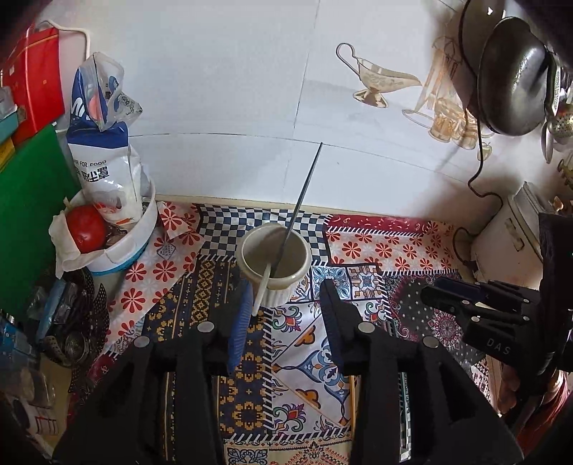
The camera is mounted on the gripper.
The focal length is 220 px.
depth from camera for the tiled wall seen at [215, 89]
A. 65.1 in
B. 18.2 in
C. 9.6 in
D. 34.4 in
C. 9.6 in
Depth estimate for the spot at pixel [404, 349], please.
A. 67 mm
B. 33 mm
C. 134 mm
A. 67 mm
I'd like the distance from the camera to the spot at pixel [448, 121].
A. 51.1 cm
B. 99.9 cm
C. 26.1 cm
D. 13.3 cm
C. 26.1 cm
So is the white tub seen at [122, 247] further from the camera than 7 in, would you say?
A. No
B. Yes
B. Yes
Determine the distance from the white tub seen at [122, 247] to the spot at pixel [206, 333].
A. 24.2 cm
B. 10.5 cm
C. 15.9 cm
A. 24.2 cm
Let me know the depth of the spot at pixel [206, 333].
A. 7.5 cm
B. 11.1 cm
A. 7.5 cm
